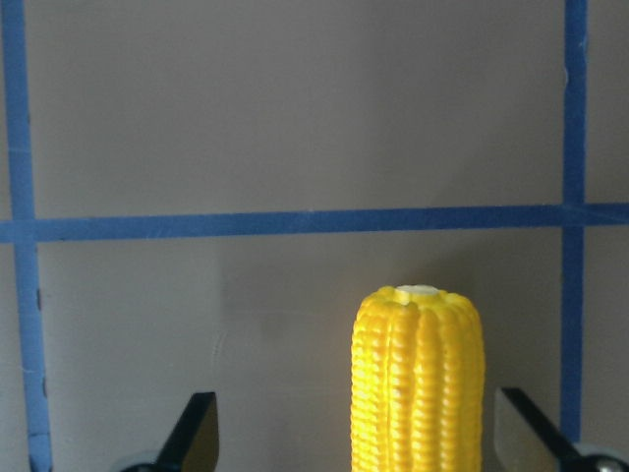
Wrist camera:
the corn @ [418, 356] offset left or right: Right 2.4 cm
